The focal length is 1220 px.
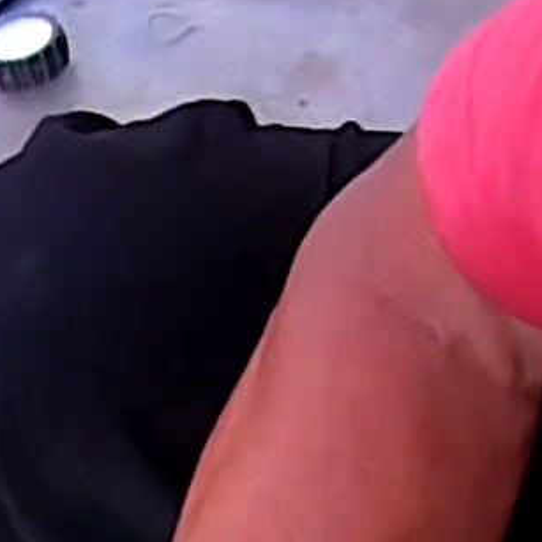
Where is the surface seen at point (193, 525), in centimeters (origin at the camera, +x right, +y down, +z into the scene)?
(-2.0, 6.5, 30.9)

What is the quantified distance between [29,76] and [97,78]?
58 mm

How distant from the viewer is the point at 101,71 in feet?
3.307

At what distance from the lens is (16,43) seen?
0.977 metres

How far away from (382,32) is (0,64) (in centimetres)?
32.2

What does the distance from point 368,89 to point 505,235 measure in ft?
2.467

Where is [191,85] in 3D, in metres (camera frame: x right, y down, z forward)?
(-0.066, -0.153, 1.016)

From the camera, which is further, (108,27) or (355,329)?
(108,27)

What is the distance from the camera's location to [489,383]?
303mm

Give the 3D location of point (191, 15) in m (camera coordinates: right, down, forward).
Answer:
(-0.068, -0.218, 1.046)

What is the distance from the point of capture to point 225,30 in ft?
3.425

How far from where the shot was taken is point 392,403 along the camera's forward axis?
0.293 meters

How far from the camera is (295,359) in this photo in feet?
0.991

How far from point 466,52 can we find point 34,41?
0.735 metres

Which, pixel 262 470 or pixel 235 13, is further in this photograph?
pixel 235 13

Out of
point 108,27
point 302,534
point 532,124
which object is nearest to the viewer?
point 532,124

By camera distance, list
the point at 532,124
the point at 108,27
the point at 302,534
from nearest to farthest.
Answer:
the point at 532,124, the point at 302,534, the point at 108,27

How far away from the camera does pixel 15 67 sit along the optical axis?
0.975 m

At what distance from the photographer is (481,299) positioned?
29.2cm

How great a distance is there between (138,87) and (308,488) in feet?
2.472

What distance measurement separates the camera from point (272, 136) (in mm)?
407

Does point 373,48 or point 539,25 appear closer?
point 539,25

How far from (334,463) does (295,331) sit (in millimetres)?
35
